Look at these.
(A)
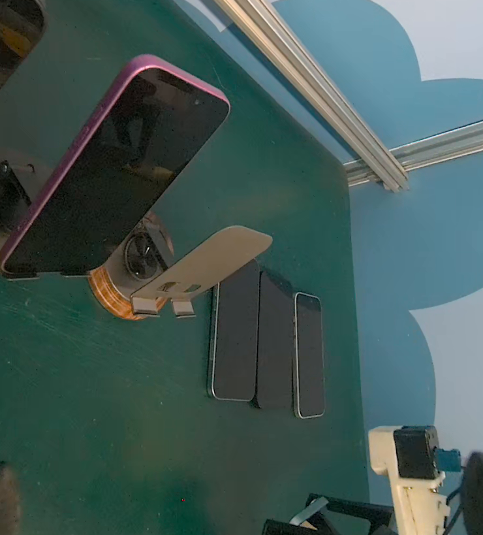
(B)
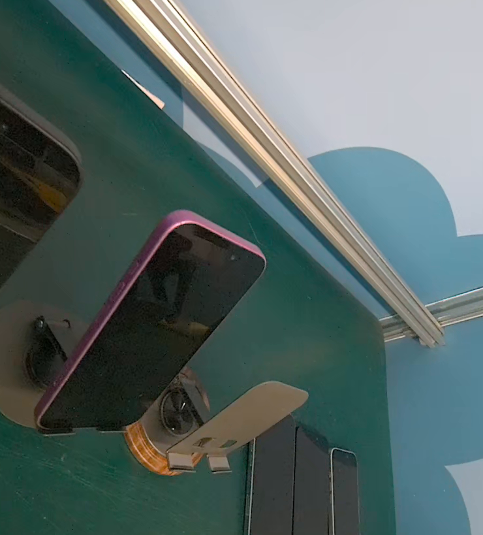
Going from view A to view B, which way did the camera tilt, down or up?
up
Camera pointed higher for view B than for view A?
yes
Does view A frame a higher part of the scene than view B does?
no
